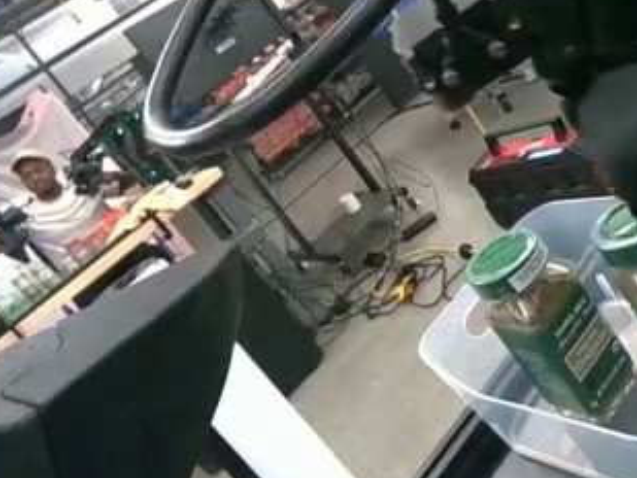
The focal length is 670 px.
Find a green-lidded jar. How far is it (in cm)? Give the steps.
Position in the image: (553, 330)
Endpoints: (490, 242), (613, 411)
Apparent size = sqrt((613 - 490)**2 + (411 - 242)**2) = 209 px
Actual size ~ 11.2 cm
Distance = focal length * actual size / apparent size = 670 * 11.2 / 209 = 35.9 cm
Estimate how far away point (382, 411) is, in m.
2.154
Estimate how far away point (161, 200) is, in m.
2.734
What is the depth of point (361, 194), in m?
3.924
